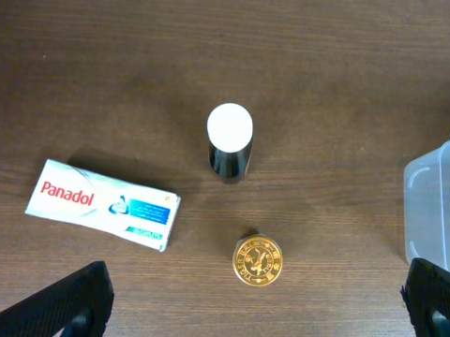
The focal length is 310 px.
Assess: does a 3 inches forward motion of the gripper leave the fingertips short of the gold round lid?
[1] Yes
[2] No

[1] Yes

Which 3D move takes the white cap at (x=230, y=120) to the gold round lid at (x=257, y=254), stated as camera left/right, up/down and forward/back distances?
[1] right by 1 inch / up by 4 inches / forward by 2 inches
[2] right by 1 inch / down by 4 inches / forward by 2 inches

[2] right by 1 inch / down by 4 inches / forward by 2 inches

